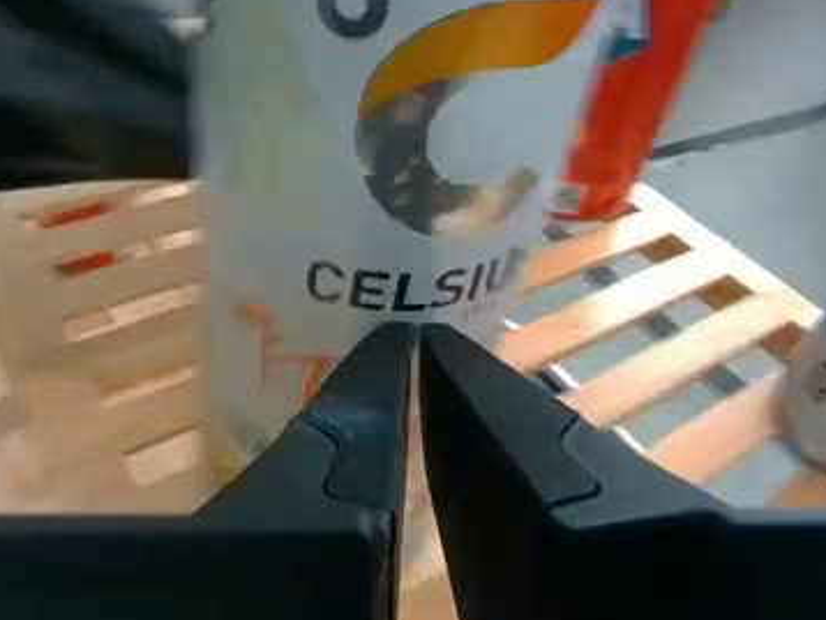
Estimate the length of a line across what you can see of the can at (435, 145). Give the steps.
Physical size ≈ 5.0 cm
Opposite edges: (199, 145), (566, 145)
Size in the image = 566 - 199 = 367 px
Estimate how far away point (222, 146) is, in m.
0.101
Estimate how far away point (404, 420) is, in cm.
7.9
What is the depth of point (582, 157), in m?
0.265
